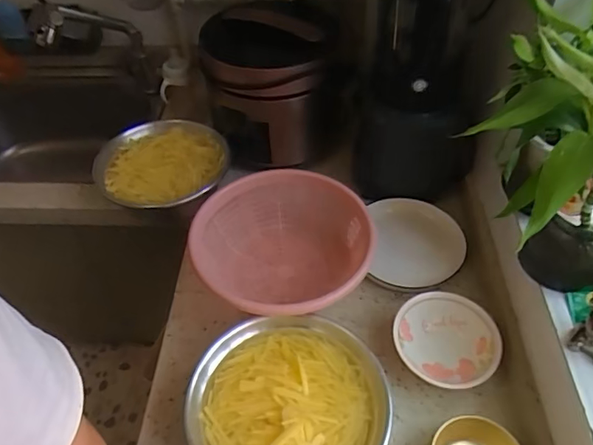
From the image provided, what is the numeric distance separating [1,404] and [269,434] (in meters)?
0.359

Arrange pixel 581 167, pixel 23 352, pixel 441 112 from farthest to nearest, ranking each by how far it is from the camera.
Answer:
pixel 441 112 → pixel 581 167 → pixel 23 352

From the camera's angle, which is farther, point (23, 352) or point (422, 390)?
point (422, 390)

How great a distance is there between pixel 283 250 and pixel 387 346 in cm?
24.6

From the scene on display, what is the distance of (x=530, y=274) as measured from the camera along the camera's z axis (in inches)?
26.09

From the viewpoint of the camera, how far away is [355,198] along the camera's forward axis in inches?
32.23

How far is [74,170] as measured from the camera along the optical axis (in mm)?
1331

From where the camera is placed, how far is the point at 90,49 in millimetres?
1172

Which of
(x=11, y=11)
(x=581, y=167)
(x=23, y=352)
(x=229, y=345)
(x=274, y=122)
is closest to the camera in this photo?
(x=23, y=352)

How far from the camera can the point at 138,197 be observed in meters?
0.871

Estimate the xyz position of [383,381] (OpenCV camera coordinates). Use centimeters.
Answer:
(11.4, 20.9, 64.3)

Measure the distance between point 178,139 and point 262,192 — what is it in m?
0.232

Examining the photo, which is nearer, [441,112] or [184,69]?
[441,112]

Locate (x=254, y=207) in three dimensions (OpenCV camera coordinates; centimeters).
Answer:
(-7.6, -2.7, 87.3)

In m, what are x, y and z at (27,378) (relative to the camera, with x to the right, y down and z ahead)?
(-0.184, 0.107, 0.334)

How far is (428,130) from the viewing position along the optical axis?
841 mm

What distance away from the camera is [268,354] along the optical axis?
68.6 cm

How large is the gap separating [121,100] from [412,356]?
95.9 cm

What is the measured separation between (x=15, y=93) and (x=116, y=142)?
1.608ft

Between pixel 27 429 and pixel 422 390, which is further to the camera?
pixel 422 390

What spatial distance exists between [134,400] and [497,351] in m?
1.159

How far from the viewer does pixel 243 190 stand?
86.0 cm

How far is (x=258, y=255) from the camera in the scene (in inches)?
33.95
